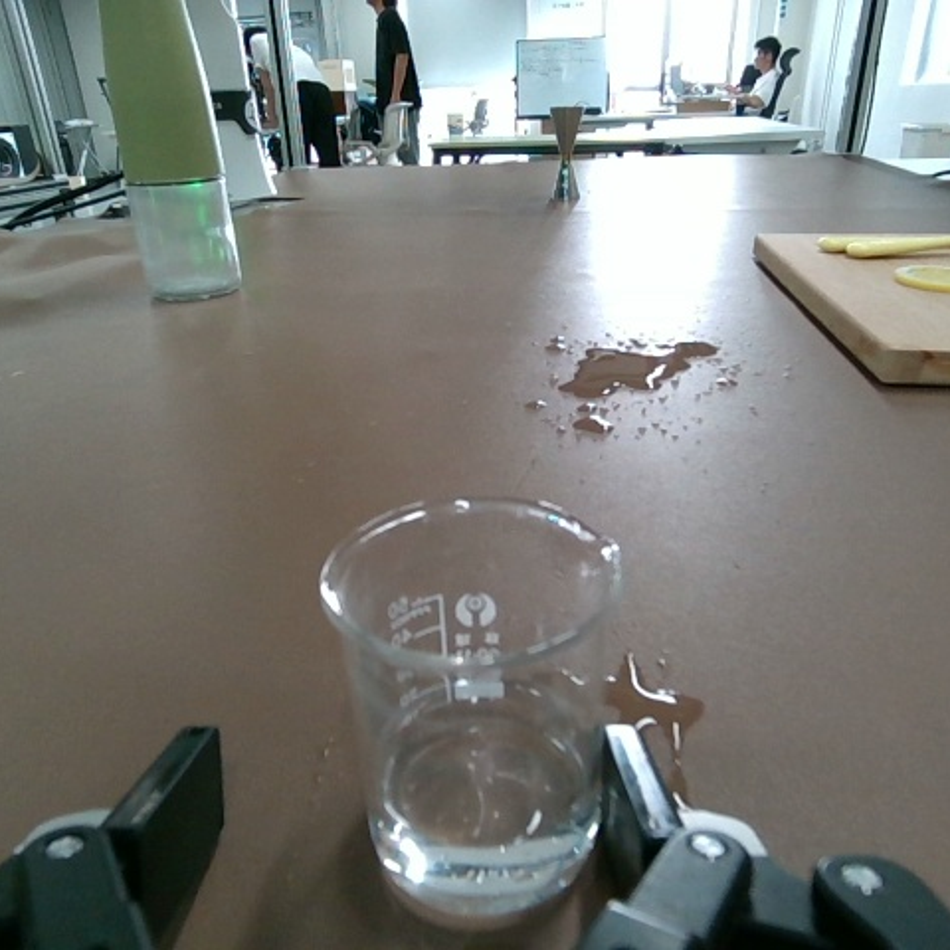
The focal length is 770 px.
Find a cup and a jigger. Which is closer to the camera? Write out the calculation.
Cup: pixel (470, 604), depth ≈ 19.3 cm
Jigger: pixel (567, 117), depth ≈ 100.9 cm
Comparison: 19.3 < 100.9
Closer to the camera: cup
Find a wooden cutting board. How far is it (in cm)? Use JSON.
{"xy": [913, 337], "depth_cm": 36.2}
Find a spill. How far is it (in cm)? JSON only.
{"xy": [667, 713], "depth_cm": 17.5}
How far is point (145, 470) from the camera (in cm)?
30.5
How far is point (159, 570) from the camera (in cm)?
23.7
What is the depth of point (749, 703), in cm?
17.6
